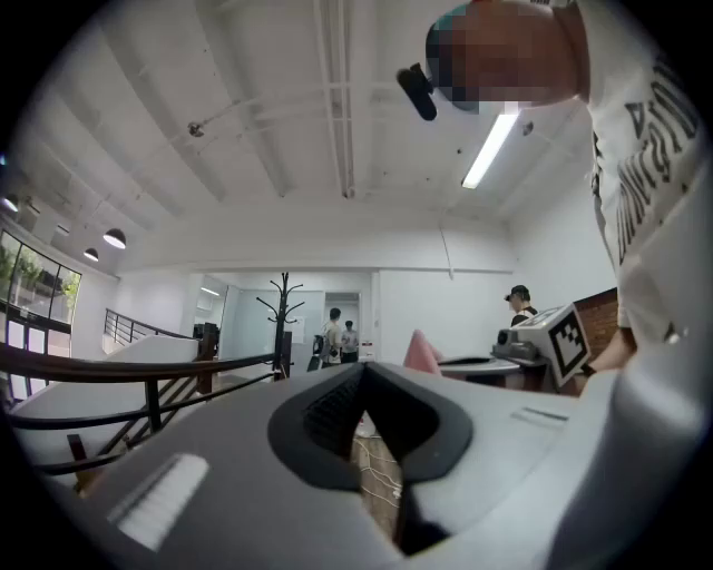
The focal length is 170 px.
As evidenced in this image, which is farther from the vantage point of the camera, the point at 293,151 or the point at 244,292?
the point at 244,292

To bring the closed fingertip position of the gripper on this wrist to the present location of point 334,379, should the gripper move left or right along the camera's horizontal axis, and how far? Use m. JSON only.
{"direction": "left", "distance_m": 0.022}

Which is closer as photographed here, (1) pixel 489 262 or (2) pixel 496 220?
(1) pixel 489 262

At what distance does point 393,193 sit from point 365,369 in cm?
286.3

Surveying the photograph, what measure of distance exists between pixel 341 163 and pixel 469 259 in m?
2.35

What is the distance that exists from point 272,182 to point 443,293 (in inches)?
123.40

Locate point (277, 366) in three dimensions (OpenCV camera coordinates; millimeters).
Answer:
(-611, 640, 1115)

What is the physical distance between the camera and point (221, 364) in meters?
0.89

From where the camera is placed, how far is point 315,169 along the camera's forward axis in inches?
91.61

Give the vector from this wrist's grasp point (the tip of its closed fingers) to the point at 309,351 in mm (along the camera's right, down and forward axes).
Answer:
(-1178, 1569, 3571)

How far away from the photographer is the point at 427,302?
2164mm

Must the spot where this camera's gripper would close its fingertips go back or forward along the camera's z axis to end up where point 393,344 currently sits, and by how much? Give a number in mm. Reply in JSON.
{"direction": "forward", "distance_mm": 1872}

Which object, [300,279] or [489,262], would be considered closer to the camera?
[489,262]

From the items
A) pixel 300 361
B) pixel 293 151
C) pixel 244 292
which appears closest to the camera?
pixel 293 151

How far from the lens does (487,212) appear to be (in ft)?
8.51

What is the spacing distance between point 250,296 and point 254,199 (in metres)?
2.57

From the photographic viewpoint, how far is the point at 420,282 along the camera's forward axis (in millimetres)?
2246

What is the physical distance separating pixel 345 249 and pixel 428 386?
2342mm

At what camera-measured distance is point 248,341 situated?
367.0cm

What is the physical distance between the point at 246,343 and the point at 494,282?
212.98 inches

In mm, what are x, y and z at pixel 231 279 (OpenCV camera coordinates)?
(-3355, -59, 3782)

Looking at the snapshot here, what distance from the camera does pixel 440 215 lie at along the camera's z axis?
2.56 m

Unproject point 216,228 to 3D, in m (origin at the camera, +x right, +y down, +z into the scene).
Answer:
(-2.700, -1.018, 2.541)

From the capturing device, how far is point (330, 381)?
0.09 metres

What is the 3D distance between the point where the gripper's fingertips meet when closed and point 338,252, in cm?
229.1

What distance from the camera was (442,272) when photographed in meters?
2.29

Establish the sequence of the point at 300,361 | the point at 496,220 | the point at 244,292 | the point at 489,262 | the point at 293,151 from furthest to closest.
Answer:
the point at 244,292
the point at 300,361
the point at 496,220
the point at 489,262
the point at 293,151
